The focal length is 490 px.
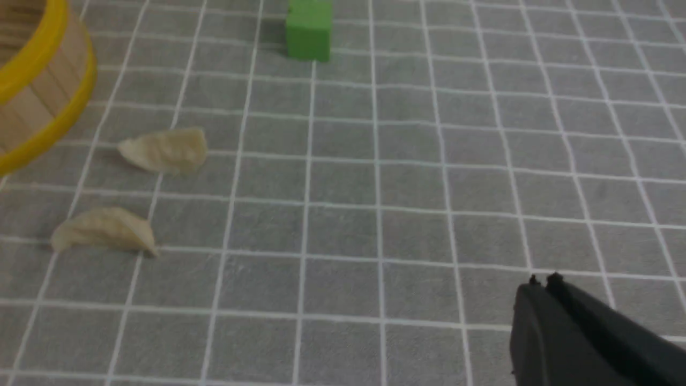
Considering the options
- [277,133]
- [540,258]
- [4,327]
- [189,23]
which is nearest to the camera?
[4,327]

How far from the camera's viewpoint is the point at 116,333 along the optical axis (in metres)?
0.269

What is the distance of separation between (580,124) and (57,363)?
38.9cm

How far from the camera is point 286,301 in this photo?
0.286 metres

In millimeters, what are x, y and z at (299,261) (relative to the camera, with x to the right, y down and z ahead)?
(-33, 37, 301)

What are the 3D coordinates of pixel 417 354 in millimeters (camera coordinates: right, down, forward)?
(36, 86, 276)

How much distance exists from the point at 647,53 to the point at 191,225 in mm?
422

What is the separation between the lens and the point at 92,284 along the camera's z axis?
11.11 inches

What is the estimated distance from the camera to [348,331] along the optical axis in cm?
28.0

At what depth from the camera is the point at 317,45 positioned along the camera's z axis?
386 mm

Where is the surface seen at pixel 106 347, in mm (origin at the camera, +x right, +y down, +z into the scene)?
(-133, 79, 264)

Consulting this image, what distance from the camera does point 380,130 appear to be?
0.365m

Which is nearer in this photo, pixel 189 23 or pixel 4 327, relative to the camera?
pixel 4 327

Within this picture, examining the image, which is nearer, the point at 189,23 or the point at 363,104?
the point at 363,104

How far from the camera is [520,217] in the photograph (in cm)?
33.2

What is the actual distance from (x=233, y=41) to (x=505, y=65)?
23.1 centimetres

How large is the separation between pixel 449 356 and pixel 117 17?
37.6 cm

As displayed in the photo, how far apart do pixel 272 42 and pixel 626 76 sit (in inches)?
12.05

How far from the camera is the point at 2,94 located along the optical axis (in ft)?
0.927

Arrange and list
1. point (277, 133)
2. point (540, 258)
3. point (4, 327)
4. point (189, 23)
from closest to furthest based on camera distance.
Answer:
point (4, 327), point (540, 258), point (277, 133), point (189, 23)

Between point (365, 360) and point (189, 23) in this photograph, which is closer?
point (365, 360)

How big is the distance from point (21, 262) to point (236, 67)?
0.203 metres

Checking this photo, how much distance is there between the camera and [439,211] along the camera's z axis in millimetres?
330
